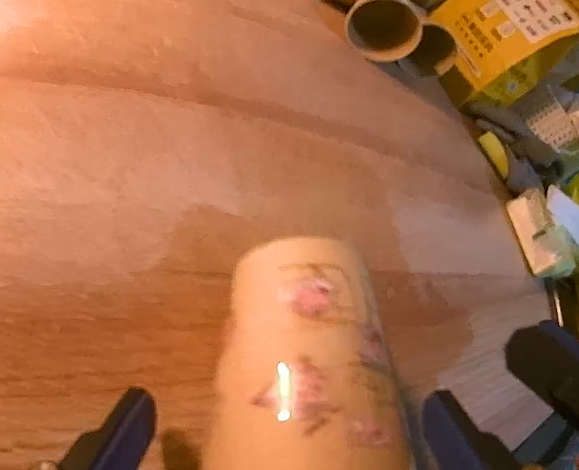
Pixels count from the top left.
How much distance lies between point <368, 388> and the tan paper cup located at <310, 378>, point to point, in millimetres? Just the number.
17
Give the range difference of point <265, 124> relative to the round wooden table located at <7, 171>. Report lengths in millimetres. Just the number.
98
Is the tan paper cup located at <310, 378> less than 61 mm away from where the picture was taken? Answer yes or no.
no
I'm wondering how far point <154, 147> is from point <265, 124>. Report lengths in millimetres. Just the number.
74
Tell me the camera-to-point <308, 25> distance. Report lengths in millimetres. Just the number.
325
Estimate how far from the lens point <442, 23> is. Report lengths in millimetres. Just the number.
450
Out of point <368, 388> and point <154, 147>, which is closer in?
point <368, 388>
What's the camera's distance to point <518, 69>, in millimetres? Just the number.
399
